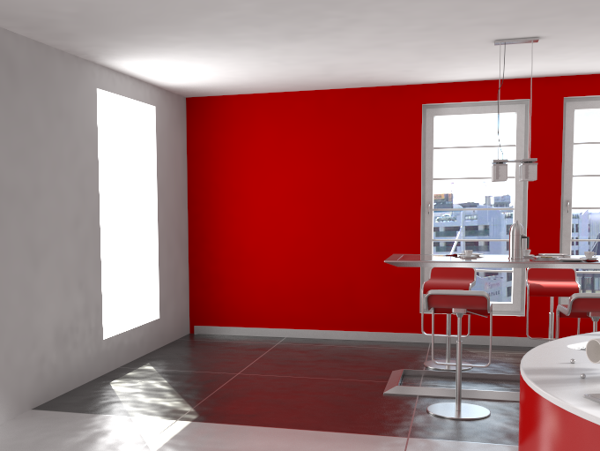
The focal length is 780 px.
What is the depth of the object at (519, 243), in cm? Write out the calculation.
Opposite edges: (517, 220), (517, 260)
Real size ~ 29.8 cm
Size in pixels = 260 - 220 = 40 px
Depth = focal length * real size / size in pixels = 780 * 29.8 / 40 = 581.1 cm
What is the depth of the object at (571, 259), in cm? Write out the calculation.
Opposite edges: (554, 259), (585, 259)
Real size ~ 22.2 cm
Size in pixels = 585 - 554 = 31 px
Depth = focal length * real size / size in pixels = 780 * 22.2 / 31 = 558.6 cm
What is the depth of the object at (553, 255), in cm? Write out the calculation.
Opposite edges: (537, 256), (569, 256)
Real size ~ 24.8 cm
Size in pixels = 569 - 537 = 32 px
Depth = focal length * real size / size in pixels = 780 * 24.8 / 32 = 604.5 cm
